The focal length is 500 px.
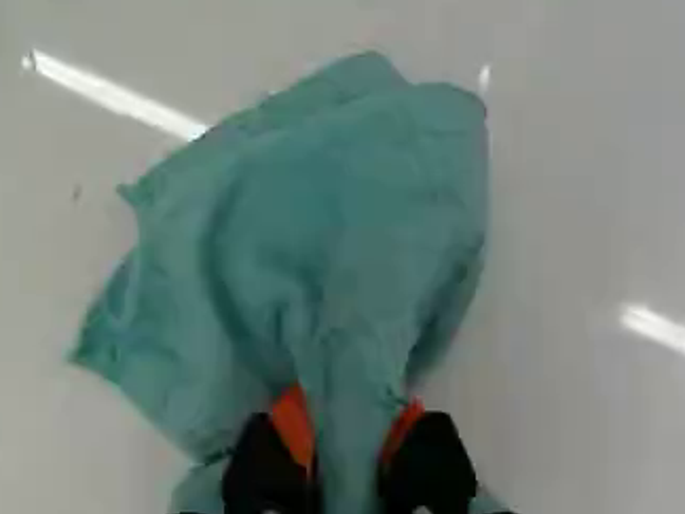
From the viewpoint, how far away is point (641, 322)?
0.694 feet

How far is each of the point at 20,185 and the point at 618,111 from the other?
0.281m

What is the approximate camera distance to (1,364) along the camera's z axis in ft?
0.685

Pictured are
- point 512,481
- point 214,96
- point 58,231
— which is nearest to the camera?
point 512,481

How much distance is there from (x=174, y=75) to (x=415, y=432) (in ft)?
0.690

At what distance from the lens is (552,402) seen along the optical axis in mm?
200

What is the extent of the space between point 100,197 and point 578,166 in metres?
0.218

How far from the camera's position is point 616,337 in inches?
8.24

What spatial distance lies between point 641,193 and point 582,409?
0.337 feet

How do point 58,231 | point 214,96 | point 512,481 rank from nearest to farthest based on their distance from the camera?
point 512,481
point 58,231
point 214,96

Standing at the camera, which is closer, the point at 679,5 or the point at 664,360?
the point at 664,360

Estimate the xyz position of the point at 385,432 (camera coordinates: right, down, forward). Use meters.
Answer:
(0.011, 0.046, 0.128)

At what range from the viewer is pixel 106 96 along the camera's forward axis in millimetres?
251

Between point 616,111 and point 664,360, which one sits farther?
point 616,111

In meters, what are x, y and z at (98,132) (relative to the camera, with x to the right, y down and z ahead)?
(-0.115, -0.058, 0.245)

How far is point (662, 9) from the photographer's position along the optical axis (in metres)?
0.265

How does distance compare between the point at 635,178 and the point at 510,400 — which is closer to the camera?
the point at 510,400

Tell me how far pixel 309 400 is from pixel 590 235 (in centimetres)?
15.8

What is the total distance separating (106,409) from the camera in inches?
7.95

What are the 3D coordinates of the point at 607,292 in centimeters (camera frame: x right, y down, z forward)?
(11.4, 1.6, 21.6)

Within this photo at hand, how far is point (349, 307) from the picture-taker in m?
0.147

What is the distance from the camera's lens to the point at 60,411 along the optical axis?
202mm

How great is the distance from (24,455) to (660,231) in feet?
0.942
